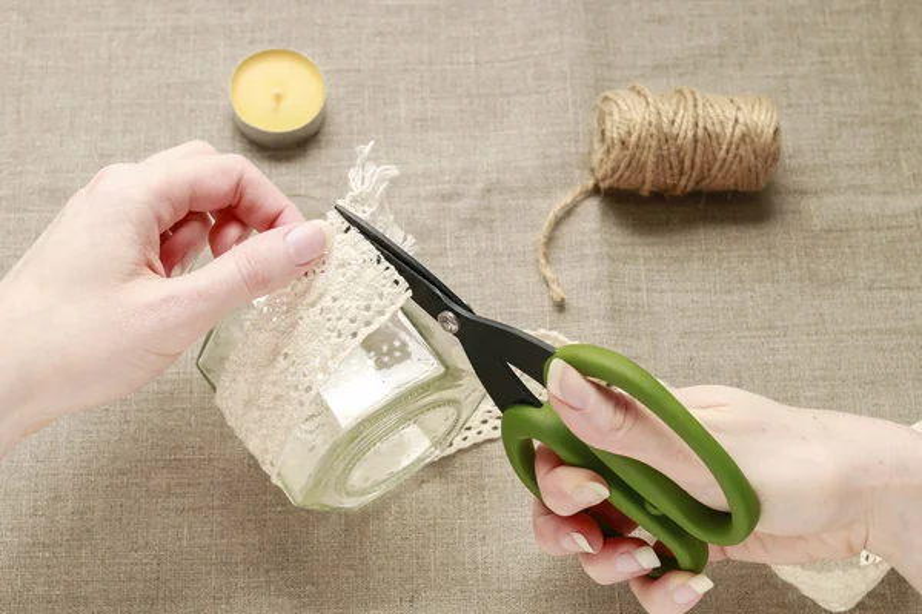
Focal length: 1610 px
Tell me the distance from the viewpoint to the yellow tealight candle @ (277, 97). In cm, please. 66.6 centimeters
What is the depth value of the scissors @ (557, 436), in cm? 53.6 centimeters
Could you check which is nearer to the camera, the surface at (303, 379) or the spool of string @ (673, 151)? the surface at (303, 379)
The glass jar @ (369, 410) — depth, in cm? 56.1 centimeters
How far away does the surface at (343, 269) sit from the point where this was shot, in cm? 55.1 centimeters
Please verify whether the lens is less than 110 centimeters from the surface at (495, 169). yes
